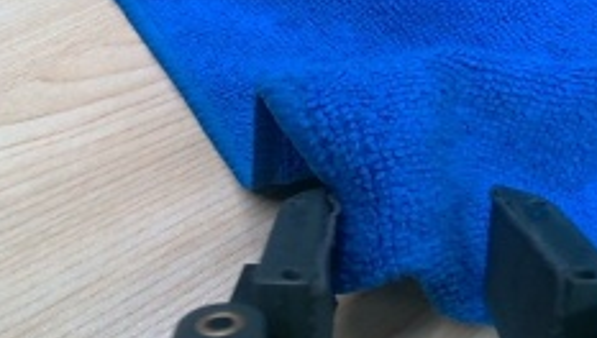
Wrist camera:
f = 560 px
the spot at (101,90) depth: 6.2 inches
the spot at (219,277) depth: 5.0 inches
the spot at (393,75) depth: 4.1 inches
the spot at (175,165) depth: 5.7 inches
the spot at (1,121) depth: 6.1 inches
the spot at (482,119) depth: 4.4 inches
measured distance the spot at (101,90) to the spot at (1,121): 1.0 inches
